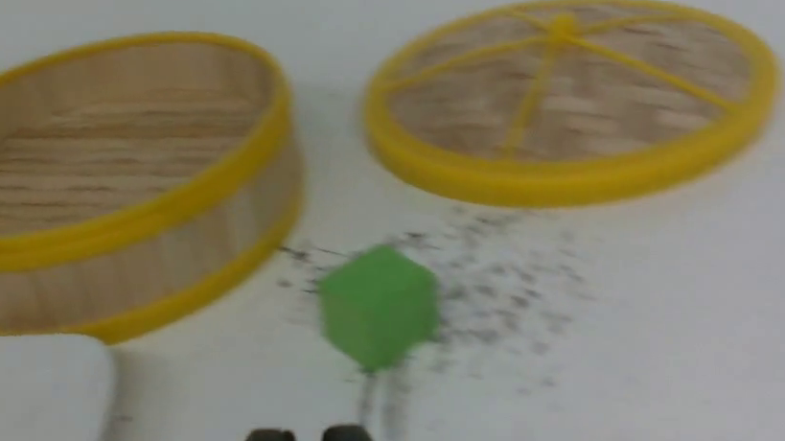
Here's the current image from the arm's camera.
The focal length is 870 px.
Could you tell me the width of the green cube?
5 cm
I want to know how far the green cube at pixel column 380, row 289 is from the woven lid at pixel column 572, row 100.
18 cm
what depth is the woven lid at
45 cm
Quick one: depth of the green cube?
35 cm
